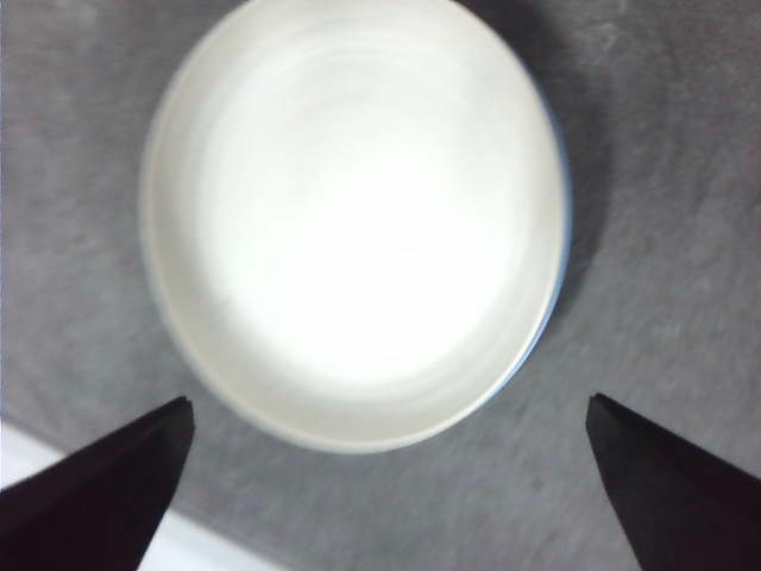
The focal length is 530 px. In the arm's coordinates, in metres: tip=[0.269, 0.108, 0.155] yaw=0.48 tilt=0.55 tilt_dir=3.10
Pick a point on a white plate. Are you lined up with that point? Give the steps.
White plate: at (357, 213)
Where the gripper would land: (518, 331)
Error right in the image ≈ -0.084 m
Error up in the image ≈ 0.048 m
Image right, in the arm's axes = (cos(yaw), sin(yaw)) = (cos(0.48), sin(0.48)) = (0.887, 0.462)
Image up, in the arm's axes = (-sin(yaw), cos(yaw)) = (-0.462, 0.887)
Move = error right * image right + error up * image up = -0.084 * (0.887, 0.462) + 0.048 * (-0.462, 0.887) = (-0.097, 0.004) m
Target = tip + move = (0.269, 0.108) + (-0.097, 0.004) = (0.172, 0.112) m
Length of the move = sqrt((-0.097)^2 + 0.004^2) = 0.097 m
Lined up (within 0.02 m)? 0.097 >= 0.02, so no
